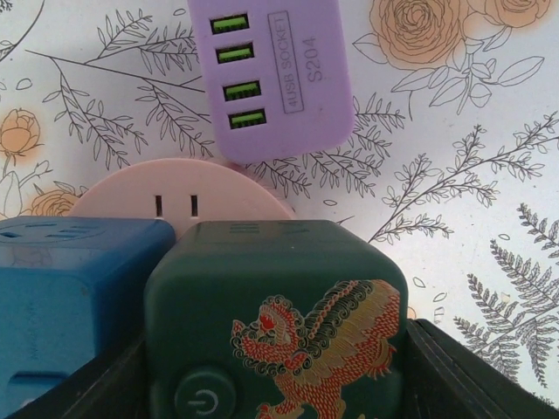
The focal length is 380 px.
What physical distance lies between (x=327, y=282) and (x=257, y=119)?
7.2 cm

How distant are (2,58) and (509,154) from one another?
0.711ft

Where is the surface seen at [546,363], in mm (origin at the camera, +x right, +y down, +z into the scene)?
(126, 73, 176)

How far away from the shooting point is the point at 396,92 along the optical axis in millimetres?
157

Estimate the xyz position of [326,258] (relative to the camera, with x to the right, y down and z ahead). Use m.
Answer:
(0.010, 0.010, 0.078)

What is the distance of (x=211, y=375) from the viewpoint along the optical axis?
0.074m

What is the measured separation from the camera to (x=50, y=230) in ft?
0.381

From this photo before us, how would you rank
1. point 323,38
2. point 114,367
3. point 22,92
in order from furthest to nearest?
point 22,92 > point 323,38 > point 114,367

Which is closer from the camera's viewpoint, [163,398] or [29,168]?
[163,398]

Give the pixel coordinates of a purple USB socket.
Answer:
(273, 73)

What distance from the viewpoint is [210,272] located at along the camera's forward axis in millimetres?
75

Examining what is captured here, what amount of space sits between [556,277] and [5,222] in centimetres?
22.7

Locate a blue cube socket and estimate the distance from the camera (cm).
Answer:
(17,305), 7.4 cm

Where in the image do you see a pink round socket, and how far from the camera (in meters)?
[183, 195], 0.140 meters

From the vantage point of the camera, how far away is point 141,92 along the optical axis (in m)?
0.155

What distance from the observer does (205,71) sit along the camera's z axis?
4.92 inches

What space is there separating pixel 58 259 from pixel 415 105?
0.141 metres

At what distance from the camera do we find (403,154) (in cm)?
16.1

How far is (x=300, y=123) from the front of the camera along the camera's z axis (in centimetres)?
12.8

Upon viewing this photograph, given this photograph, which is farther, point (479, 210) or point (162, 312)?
point (479, 210)

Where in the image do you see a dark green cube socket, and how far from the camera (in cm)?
(279,305), 7.6 cm
